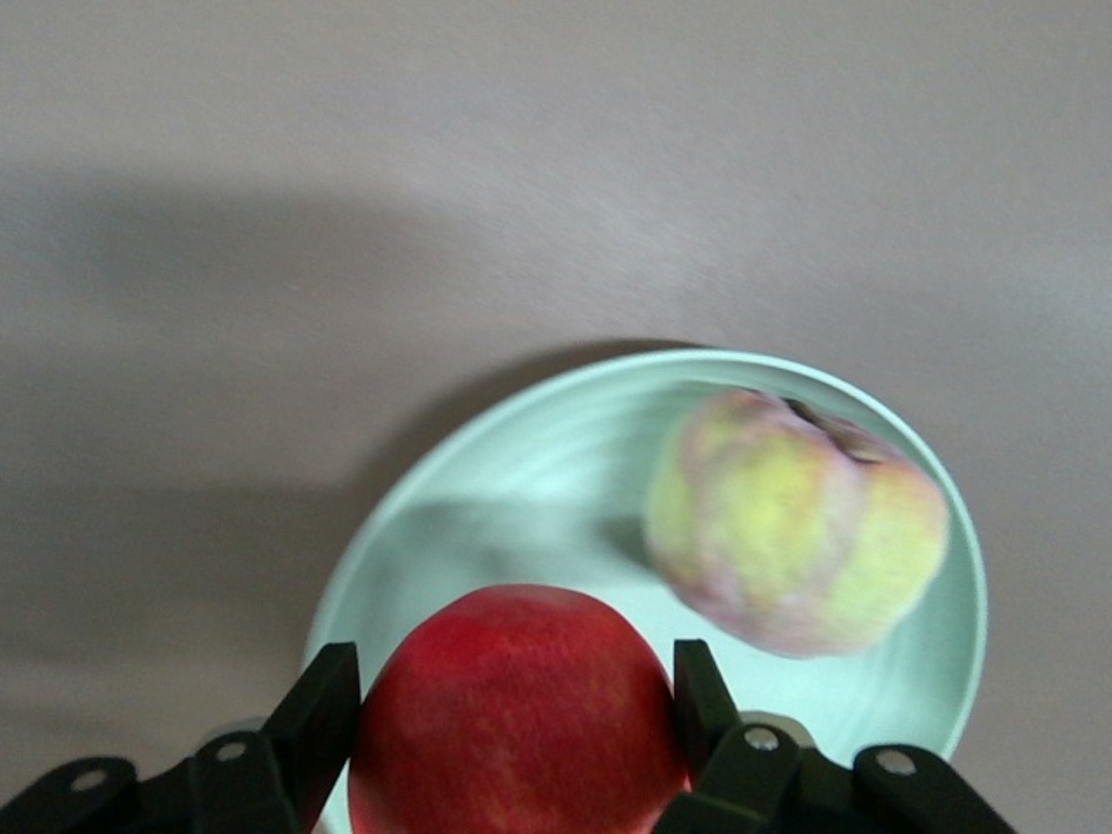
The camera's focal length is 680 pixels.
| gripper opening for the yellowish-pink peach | 7 centimeters |
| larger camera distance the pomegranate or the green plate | the green plate |
